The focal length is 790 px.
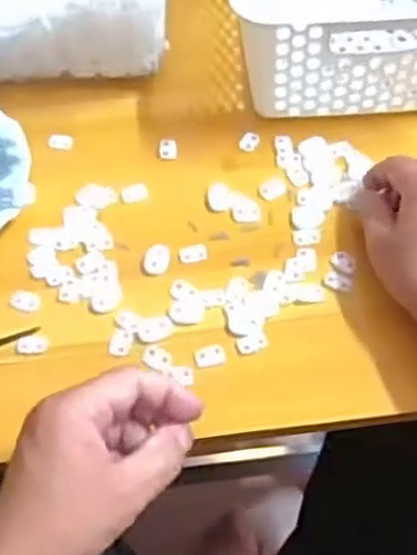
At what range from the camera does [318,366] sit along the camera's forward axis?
507 millimetres

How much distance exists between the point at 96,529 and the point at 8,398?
0.147 metres

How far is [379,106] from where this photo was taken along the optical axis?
604mm

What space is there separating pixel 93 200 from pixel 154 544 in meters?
0.421

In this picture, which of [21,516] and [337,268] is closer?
[21,516]

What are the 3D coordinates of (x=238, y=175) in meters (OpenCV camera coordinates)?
(0.023, -0.077, 0.596)

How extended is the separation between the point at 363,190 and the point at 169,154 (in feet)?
0.495

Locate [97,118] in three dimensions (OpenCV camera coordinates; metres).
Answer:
(-0.088, -0.127, 0.635)

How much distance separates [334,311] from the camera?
525 millimetres

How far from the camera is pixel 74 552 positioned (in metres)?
0.382

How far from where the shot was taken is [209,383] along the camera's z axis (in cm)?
50.4

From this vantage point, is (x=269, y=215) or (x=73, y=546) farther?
(x=269, y=215)

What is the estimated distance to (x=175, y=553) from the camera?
2.695ft

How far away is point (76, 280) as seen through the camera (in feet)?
1.807

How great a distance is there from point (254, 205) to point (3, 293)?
18.8 cm

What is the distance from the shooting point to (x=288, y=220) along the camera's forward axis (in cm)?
56.9

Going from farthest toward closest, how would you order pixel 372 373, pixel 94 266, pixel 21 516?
pixel 94 266, pixel 372 373, pixel 21 516

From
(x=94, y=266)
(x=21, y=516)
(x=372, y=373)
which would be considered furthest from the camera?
(x=94, y=266)

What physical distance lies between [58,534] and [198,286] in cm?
21.0

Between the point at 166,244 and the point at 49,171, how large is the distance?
0.116 metres

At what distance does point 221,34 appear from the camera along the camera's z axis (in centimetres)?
67.8

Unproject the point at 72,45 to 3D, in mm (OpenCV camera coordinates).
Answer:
(-106, -181, 617)

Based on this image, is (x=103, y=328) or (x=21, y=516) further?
(x=103, y=328)
